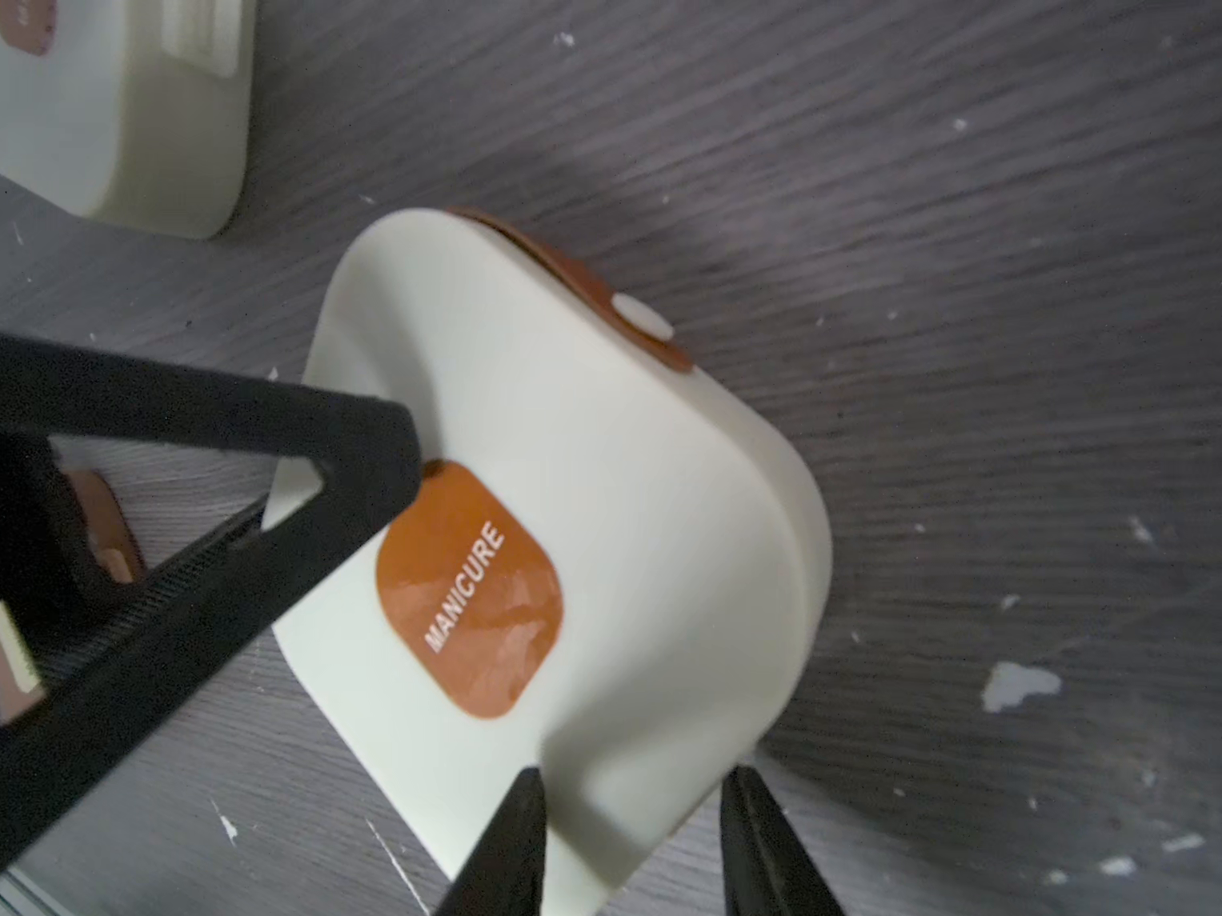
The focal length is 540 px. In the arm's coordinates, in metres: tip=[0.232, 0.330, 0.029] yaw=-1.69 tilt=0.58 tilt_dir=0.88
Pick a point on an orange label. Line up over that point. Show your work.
Orange label: pixel (468, 585)
Spot straight below the gripper: (659, 789)
Offset right in the image ≈ -0.031 m
Offset up in the image ≈ 0.034 m
Image right, in the arm's axes = (cos(yaw), sin(yaw)) = (cos(-1.69), sin(-1.69)) = (-0.119, -0.993)
Image up, in the arm's axes = (-sin(yaw), cos(yaw)) = (0.993, -0.119)
Move = offset right * image right + offset up * image up = -0.031 * (-0.119, -0.993) + 0.034 * (0.993, -0.119) = (0.037, 0.027) m
New position = tip + move = (0.232, 0.330) + (0.037, 0.027) = (0.269, 0.357) m
Length of the move = sqrt(0.037^2 + 0.027^2) = 0.046 m
Lined up to begin with (within 0.02 m)? 0.046 >= 0.02, so no
